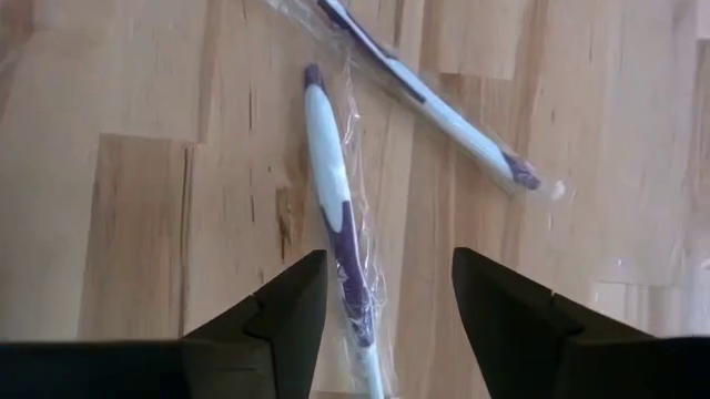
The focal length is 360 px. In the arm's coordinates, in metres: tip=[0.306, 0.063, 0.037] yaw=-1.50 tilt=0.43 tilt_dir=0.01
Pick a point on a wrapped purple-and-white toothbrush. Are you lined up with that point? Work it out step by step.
Wrapped purple-and-white toothbrush: at (333, 201)
Spot straight below the gripper: (384, 249)
Gap right in the picture ≈ -0.021 m
Gap up in the picture ≈ 0.020 m
Picture right, in the arm's axes = (cos(yaw), sin(yaw)) = (cos(-1.50), sin(-1.50)) = (0.071, -0.997)
Picture up, in the arm's axes = (-sin(yaw), cos(yaw)) = (0.997, 0.071)
Move = gap right × picture right + gap up × picture up = -0.021 × (0.071, -0.997) + 0.020 × (0.997, 0.071) = (0.018, 0.022) m
Target = tip + move = (0.306, 0.063) + (0.018, 0.022) = (0.324, 0.085) m
Length of the move = √(0.018² + 0.022²) = 0.028 m
Lined up (within 0.02 m)? 0.028 ≥ 0.02, so no
